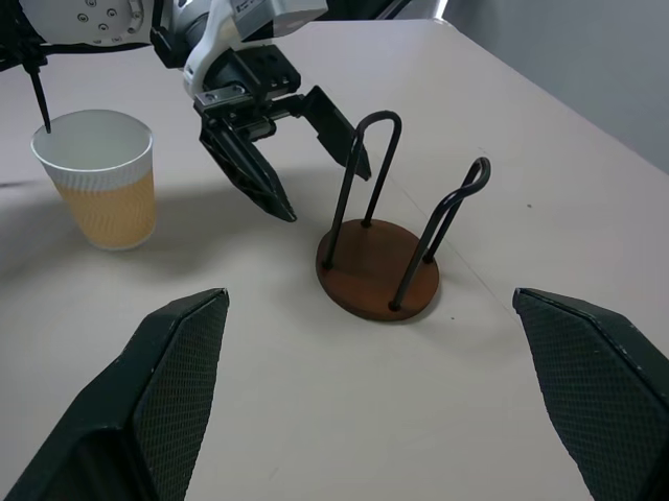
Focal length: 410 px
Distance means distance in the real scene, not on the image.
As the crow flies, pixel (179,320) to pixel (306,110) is 10.3 in.
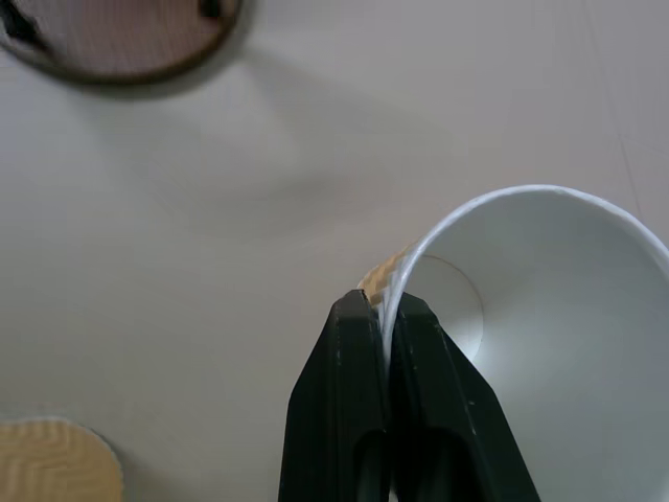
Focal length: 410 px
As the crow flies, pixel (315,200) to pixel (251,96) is 2.1 in.
